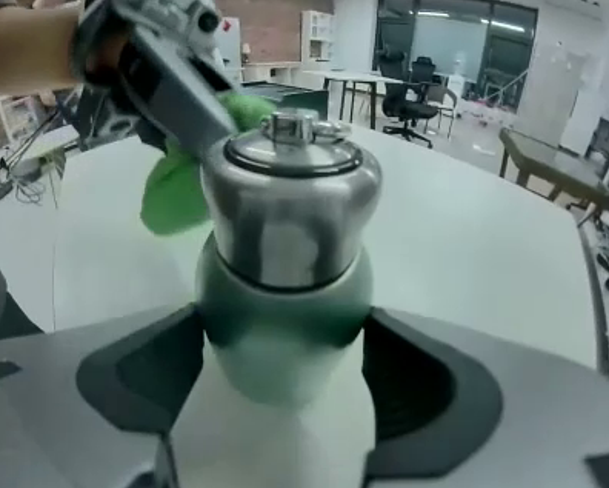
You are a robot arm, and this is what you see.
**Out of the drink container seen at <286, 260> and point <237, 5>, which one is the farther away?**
point <237, 5>

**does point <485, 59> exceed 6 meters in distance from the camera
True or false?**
false

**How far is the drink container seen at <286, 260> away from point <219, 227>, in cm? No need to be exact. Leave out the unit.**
2

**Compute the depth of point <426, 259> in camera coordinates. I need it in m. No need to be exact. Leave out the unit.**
0.22

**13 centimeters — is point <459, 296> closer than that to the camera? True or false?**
false

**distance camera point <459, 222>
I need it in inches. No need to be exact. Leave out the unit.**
10

